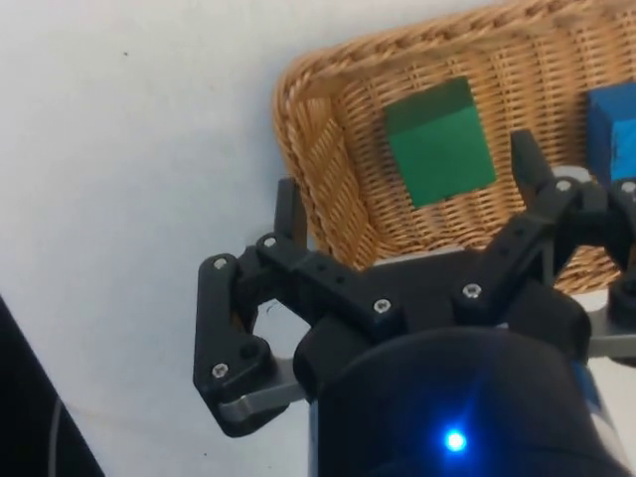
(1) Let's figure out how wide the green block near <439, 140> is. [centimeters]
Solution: 4.9 cm
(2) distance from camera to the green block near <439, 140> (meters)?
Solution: 0.330 m
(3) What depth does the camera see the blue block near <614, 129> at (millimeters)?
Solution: 327 mm
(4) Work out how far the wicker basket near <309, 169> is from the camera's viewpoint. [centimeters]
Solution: 35.3 cm
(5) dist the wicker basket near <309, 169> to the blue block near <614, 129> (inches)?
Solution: 6.6 in
